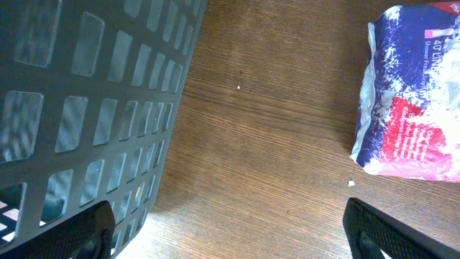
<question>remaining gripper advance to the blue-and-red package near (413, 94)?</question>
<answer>roughly 9.4 centimetres</answer>
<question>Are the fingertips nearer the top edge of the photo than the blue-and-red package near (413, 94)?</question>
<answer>no</answer>
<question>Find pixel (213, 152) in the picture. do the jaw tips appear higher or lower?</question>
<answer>lower</answer>
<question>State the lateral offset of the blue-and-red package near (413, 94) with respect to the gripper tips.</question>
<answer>right: 13.5 centimetres</answer>
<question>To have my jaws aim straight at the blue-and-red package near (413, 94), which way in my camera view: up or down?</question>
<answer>up</answer>
